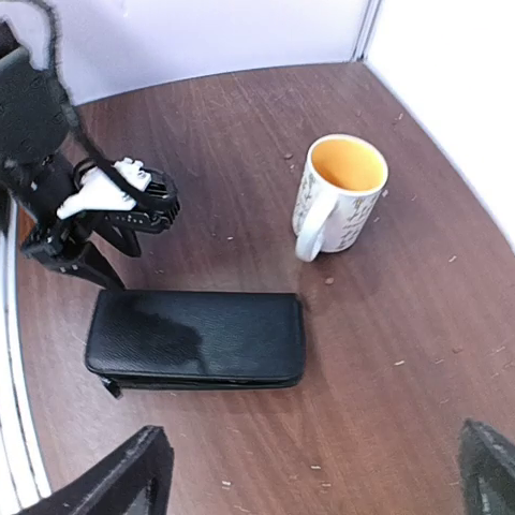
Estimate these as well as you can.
The mug at x=344, y=171 sits on which side of the fingers, left or right?
Right
how much do we shift the wrist sideways to center the fingers on the black case at x=155, y=340
(Unit: mm)
Left: 151 mm
How far past the fingertips, in the pointing direction, is the mug at x=344, y=171 (mm)?
Approx. 365 mm
What forward advance puts the fingertips level with the black case at x=155, y=340 (mm)?
Approx. 201 mm
